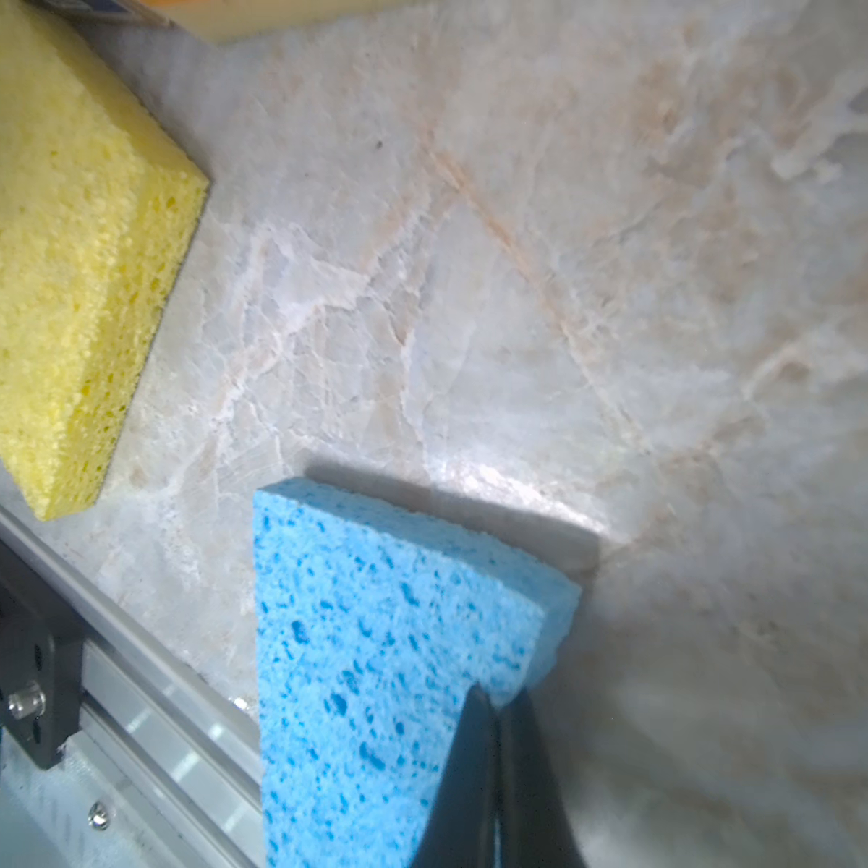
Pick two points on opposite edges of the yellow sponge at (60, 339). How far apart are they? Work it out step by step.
True size ≈ 12.8 cm
Opposite edges: (34, 512), (104, 65)
Apparent size = sqrt((104 - 34)^2 + (512 - 65)^2) = 452 px
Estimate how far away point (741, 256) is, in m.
0.08
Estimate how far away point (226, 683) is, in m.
0.15
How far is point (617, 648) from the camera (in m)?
0.09
